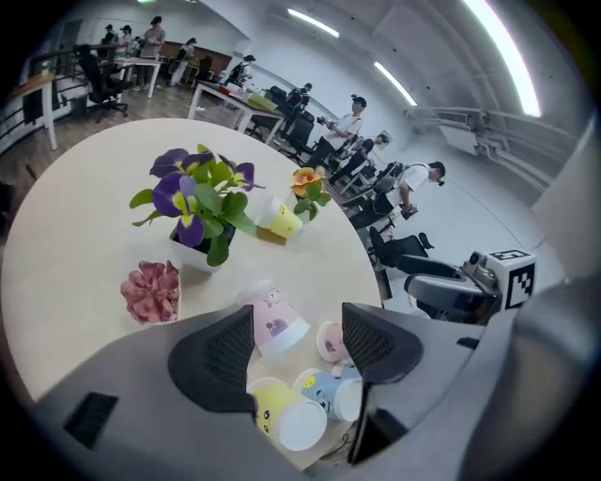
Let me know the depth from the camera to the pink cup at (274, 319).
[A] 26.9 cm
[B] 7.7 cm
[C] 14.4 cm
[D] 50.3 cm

[C] 14.4 cm

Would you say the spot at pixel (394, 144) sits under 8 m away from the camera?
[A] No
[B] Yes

[B] Yes

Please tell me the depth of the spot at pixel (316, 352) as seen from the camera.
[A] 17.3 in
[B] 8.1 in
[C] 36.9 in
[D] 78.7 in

[B] 8.1 in

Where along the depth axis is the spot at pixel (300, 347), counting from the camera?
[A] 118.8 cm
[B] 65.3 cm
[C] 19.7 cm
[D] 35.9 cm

[C] 19.7 cm

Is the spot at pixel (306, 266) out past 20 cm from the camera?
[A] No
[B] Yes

[B] Yes

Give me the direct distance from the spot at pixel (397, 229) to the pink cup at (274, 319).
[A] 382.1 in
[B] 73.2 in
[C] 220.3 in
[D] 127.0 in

[D] 127.0 in

